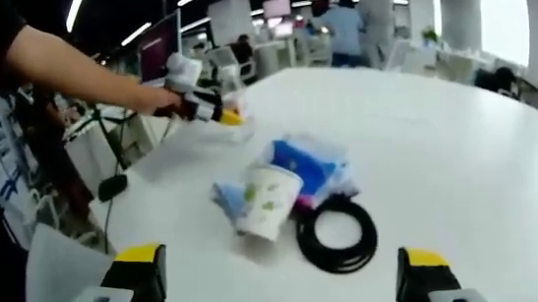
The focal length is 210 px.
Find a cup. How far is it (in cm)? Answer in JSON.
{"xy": [268, 200], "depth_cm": 23.0}
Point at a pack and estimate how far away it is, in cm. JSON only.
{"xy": [309, 161], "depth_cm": 30.7}
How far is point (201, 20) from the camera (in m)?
4.587
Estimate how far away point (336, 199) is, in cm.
27.8
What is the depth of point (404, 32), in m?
3.937
